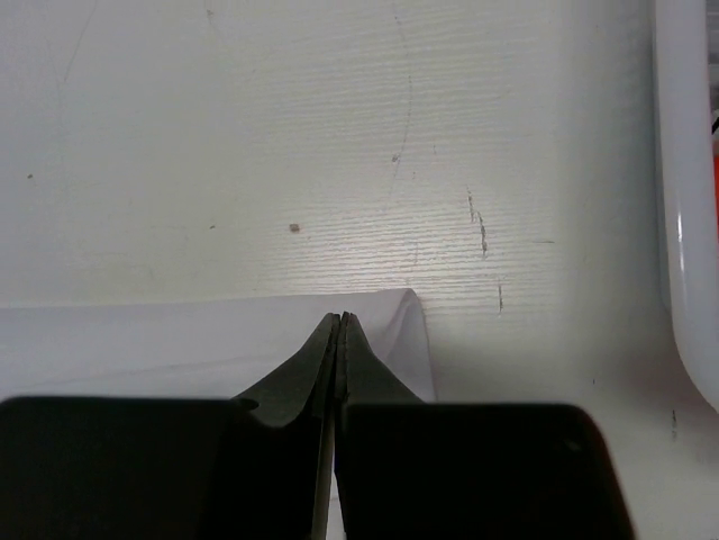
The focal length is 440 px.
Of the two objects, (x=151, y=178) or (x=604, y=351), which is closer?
(x=604, y=351)

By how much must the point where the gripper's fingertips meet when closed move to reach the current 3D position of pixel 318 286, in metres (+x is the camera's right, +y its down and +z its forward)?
(-0.018, -0.011, 0.112)

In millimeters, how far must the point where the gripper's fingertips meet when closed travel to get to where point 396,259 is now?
110

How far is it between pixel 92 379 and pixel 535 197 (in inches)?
11.74

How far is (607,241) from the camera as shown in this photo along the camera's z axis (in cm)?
23.1

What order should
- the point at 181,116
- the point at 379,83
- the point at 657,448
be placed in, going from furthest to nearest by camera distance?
the point at 181,116 → the point at 379,83 → the point at 657,448

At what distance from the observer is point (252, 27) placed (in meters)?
0.284

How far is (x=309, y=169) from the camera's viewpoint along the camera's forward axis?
10.56 inches

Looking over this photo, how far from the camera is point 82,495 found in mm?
30

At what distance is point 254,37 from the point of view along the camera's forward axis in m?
0.283

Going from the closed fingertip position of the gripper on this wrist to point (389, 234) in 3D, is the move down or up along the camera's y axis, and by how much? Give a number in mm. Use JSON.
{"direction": "up", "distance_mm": 41}

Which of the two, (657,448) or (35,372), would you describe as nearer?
(657,448)

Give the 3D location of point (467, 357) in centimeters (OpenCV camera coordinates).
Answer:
(5.9, 4.4, 24.0)

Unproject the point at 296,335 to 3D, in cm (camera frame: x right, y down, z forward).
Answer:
(-3.8, 3.5, 26.2)

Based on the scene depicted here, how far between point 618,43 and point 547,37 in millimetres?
37

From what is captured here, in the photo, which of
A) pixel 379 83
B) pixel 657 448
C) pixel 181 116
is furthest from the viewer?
pixel 181 116

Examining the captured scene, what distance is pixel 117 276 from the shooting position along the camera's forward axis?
290 millimetres

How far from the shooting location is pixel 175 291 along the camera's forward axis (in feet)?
0.920

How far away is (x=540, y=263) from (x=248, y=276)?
170mm

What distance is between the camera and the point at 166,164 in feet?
0.948

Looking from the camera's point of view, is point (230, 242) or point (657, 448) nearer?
point (657, 448)

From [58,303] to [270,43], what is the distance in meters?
0.225

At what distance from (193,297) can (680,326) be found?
257mm

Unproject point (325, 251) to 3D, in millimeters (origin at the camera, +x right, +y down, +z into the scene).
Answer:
(-21, -15, 262)

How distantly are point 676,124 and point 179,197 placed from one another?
27.0cm

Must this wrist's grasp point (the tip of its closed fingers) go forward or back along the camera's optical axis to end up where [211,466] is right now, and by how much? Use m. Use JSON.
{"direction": "back", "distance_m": 0.118}

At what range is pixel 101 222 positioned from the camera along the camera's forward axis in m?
0.296
